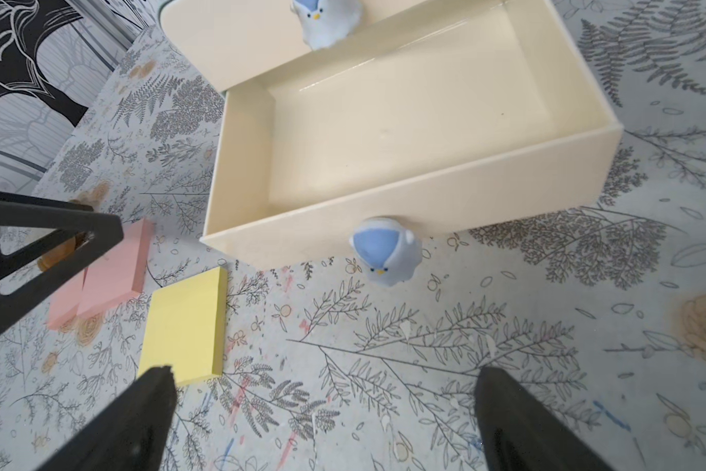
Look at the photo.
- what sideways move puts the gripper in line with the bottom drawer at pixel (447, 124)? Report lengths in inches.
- Just about 2.6 inches to the right.
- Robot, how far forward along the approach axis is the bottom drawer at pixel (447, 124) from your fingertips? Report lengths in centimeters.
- Roughly 12.4 centimeters ahead of the tips.
